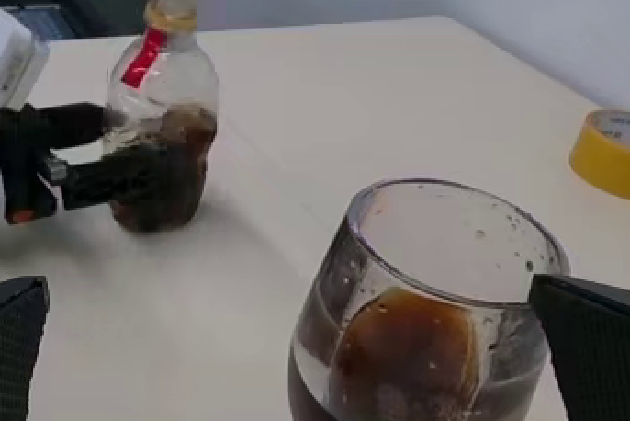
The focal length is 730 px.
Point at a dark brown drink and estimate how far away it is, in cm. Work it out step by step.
Position in the image: (186, 129)
Edge pixels: (147, 231), (186, 106)
Apparent size = sqrt((186 - 147)^2 + (231 - 106)^2) = 131 px
Physical size: about 8.4 cm
Depth = focal length * physical size / apparent size = 730 * 8.4 / 131 = 46.8 cm
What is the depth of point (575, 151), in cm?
59.6
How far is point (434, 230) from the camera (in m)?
0.217
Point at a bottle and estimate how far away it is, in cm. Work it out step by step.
Position in the image: (162, 87)
Edge pixels: (107, 104), (217, 110)
Apparent size = sqrt((217 - 107)^2 + (110 - 104)^2) = 110 px
Physical size: about 6.7 cm
Depth = focal length * physical size / apparent size = 730 * 6.7 / 110 = 44.5 cm
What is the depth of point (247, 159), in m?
0.547
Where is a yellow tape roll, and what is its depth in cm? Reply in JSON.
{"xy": [627, 155], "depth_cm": 55.5}
